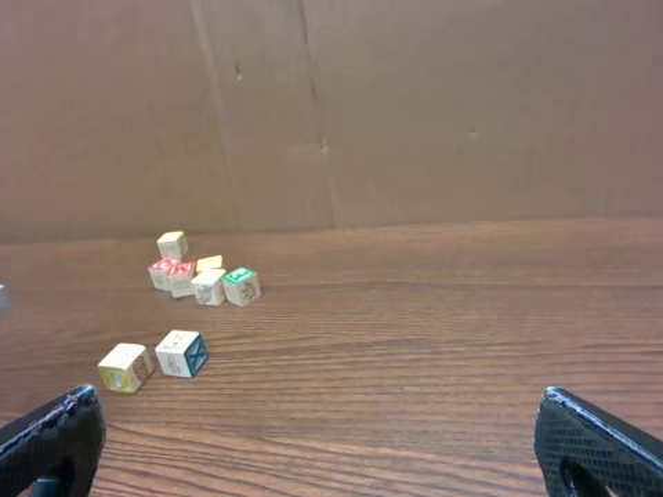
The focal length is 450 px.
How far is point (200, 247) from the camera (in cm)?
66.7
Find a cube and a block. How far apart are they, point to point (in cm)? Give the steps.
Cube: at (242, 280), depth ≈ 49.0 cm
Block: at (125, 366), depth ≈ 38.5 cm
Difference across the image ≈ 10.7 cm
Depth difference = 49.0 - 38.5 = 10.5 cm
Distance = √(difference across the image² + depth difference²) = √(10.7² + 10.5²) = 15.0 cm
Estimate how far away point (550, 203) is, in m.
0.565
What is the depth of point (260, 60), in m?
0.576
